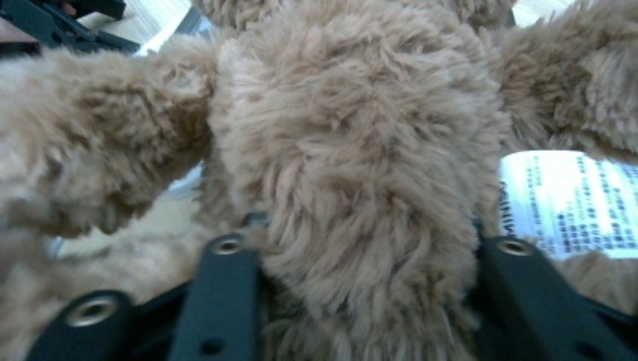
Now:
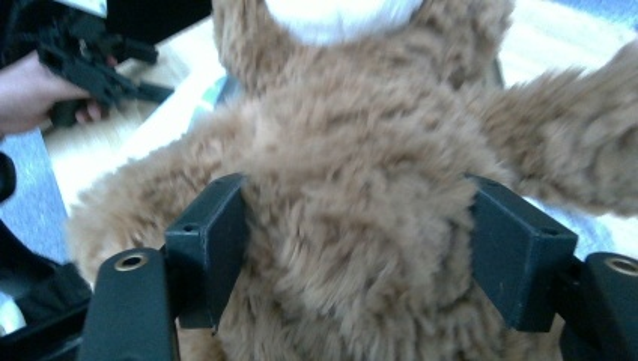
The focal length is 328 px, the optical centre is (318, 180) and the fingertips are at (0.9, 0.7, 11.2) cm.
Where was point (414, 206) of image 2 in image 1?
[411, 123]
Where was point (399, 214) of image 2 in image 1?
[395, 134]
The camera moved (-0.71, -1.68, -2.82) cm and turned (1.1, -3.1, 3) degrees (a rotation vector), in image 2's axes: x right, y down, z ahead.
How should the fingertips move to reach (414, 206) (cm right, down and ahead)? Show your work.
Same point in image 1: (411, 123)
Lens distortion: small
Without the rotation = (411, 123) rotated by (-1.1, 3.1, -3) degrees = (427, 123)
Disparity in y = 123 - 206 = -83 px
Pixels from centre = 123 - 180 = -57 px
Depth = (focal length × move down - pixels from centre × move ahead) / disparity = (328 × (-1.68) - (-57) × (-2.82)) / (-83) = (-551.04 - 160.74) / (-83) = -711.78 / (-83) = 8.6 cm
Right of the camera = (x - centre x) × depth / focal length = (414 - 318) × 8.6 / 328 = 2.5 cm
Down from the camera = (y - centre y) × depth / focal length = (206 - 180) × 8.6 / 328 = 0.7 cm
From the fingertips = (right, down, depth) - fingertips = (2.5, 0.7, 8.6) - (0.9, 0.7, 11.2) = (1.6, 0.0, -2.6) cm
Between the fingers? maybe
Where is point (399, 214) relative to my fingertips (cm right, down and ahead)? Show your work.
Same point in image 1: (395, 134)
Lens distortion: small
Without the rotation = (395, 134) rotated by (-1.1, 3.1, -3) degrees = (411, 135)
Disparity in y = 135 - 214 = -79 px
Pixels from centre = 135 - 180 = -45 px
Depth = (focal length × move down - pixels from centre × move ahead) / disparity = (328 × (-1.68) - (-45) × (-2.82)) / (-79) = (-551.04 - 126.9) / (-79) = -677.94 / (-79) = 8.6 cm
Right of the camera = (x - centre x) × depth / focal length = (399 - 318) × 8.6 / 328 = 2.1 cm
Down from the camera = (y - centre y) × depth / focal length = (214 - 180) × 8.6 / 328 = 0.9 cm
From the fingertips = (right, down, depth) - fingertips = (2.1, 0.9, 8.6) - (0.9, 0.7, 11.2) = (1.2, 0.2, -2.6) cm
Between the fingers? maybe
